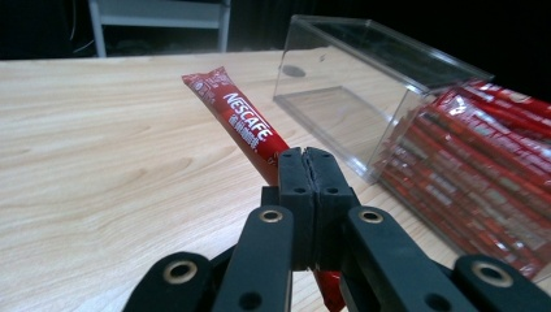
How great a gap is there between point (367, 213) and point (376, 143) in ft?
0.731

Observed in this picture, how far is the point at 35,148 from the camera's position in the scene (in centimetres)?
23.7

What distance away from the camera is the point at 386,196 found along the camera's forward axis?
11.37 inches

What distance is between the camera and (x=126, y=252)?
18.7 cm

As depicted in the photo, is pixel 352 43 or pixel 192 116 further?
pixel 352 43

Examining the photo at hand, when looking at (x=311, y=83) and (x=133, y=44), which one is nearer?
(x=311, y=83)

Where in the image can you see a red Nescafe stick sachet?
(242, 128)

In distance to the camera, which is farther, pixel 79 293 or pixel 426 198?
pixel 426 198

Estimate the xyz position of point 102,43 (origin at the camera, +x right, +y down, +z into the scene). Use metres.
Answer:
(-0.879, -0.571, 1.416)

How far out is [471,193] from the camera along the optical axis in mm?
229

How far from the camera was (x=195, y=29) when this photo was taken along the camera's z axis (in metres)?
1.922

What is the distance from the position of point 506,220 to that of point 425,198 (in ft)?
0.200

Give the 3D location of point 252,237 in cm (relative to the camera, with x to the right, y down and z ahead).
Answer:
(-0.5, 1.8, 6.3)

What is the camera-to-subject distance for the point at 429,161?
250 mm

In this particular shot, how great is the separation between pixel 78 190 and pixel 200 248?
0.352ft

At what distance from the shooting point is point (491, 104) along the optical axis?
265 millimetres

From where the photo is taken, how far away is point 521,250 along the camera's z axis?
211 mm

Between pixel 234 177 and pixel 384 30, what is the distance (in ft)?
0.989
